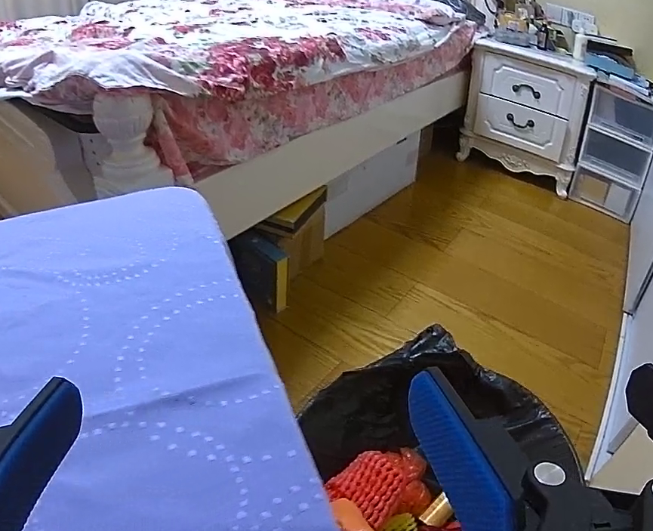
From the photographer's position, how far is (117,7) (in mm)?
1795

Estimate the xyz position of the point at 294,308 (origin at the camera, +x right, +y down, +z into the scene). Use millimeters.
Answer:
(-79, 109, 1170)

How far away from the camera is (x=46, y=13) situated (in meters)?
2.234

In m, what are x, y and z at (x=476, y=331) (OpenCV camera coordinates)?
(0.394, 0.168, 1.154)

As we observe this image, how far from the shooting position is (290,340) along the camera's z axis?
1.084 m

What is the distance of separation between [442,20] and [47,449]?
1.782 m

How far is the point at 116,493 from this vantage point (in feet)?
0.597

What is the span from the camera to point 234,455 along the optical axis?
0.207 m

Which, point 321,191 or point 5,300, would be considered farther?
point 321,191

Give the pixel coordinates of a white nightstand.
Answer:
(525, 112)

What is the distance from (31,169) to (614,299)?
172.9 cm

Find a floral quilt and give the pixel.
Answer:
(223, 51)

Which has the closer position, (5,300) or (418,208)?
(5,300)

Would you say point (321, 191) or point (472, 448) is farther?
point (321, 191)

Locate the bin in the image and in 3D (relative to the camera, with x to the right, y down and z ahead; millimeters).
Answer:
[389, 406], at (64, 137, 437)

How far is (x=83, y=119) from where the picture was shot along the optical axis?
2.151 feet

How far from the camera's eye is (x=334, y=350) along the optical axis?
1.070 m

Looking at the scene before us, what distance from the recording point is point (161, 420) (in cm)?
21.9

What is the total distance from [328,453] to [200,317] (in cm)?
19.2

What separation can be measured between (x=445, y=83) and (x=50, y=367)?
1.736 meters
